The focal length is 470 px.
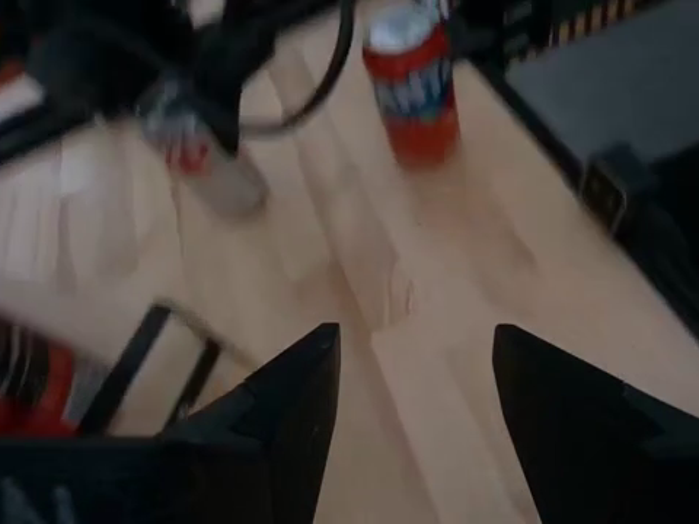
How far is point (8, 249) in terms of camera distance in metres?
0.536

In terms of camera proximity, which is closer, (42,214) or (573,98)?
(42,214)

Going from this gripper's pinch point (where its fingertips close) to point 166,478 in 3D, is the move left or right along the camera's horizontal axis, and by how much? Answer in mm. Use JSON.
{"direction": "left", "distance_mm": 30}

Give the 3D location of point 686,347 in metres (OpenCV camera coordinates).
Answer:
(0.213, 0.054, 0.283)

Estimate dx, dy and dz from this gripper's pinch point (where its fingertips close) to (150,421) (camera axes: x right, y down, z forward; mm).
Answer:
(-98, 45, 88)

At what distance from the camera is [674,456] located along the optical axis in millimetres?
51

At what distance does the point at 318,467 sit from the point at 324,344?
0.022 m

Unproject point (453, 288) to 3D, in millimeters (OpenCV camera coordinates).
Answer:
(79, 20, 353)

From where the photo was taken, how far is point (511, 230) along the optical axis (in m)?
0.363

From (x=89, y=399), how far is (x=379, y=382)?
19.0 cm

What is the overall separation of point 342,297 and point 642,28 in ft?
5.754

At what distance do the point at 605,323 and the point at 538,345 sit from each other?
255mm

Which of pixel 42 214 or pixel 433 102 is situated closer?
pixel 433 102

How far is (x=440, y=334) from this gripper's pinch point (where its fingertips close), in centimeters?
23.7

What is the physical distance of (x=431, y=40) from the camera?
0.326 meters

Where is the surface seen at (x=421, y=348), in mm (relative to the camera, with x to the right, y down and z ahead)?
(52, 62, 336)

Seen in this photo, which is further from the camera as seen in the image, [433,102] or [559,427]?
[433,102]

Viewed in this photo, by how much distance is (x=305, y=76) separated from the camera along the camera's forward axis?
21.29 inches

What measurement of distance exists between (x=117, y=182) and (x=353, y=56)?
300 millimetres

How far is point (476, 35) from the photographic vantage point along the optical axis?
1.580 ft

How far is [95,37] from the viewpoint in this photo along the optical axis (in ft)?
0.949

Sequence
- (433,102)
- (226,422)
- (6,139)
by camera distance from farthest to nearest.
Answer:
(6,139) → (433,102) → (226,422)

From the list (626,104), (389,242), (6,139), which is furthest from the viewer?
(626,104)

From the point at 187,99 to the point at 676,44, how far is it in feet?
5.698

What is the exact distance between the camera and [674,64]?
1.430m

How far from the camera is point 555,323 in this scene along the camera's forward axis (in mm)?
316

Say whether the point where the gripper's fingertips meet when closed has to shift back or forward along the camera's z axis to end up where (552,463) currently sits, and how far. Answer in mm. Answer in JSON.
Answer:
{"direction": "back", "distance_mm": 32}
